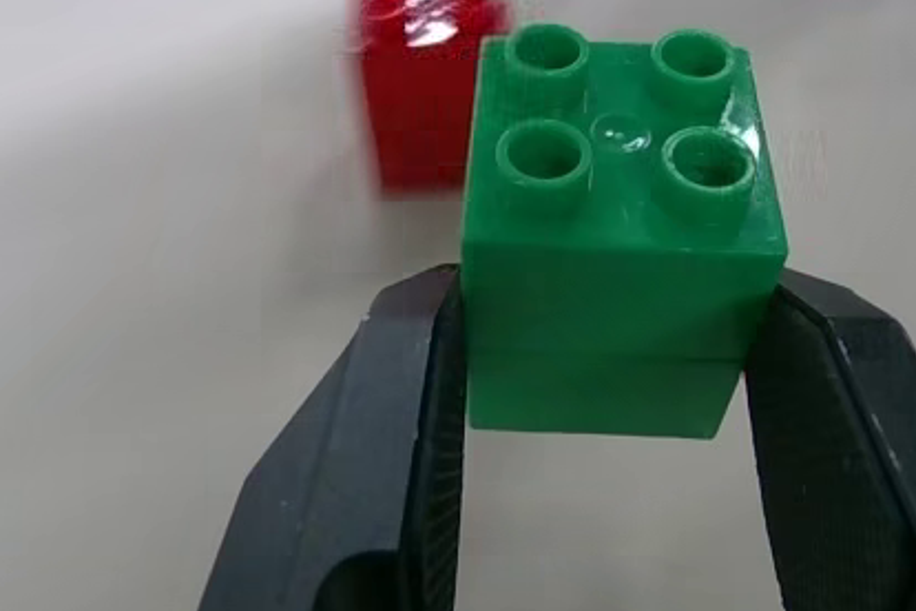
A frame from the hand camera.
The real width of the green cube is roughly 32 mm.
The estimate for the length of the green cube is 47 mm.
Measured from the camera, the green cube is 88 mm away.
